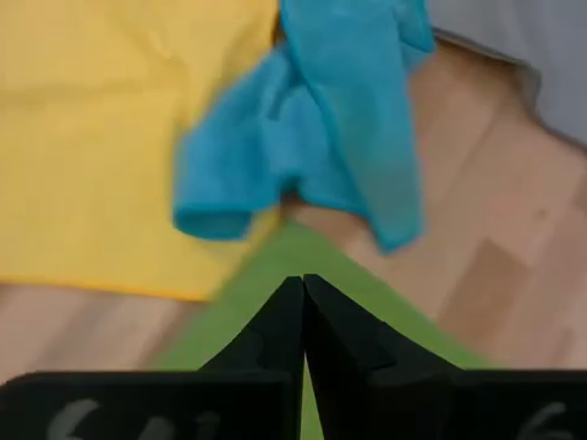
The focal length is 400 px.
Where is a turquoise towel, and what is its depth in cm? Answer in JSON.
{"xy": [305, 132], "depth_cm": 29.6}
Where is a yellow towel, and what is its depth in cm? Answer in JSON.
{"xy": [55, 93], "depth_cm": 31.1}
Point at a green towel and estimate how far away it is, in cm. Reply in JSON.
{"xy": [297, 254], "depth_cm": 29.7}
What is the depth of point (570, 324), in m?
0.312
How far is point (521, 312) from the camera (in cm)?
31.0
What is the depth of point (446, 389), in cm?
3.6
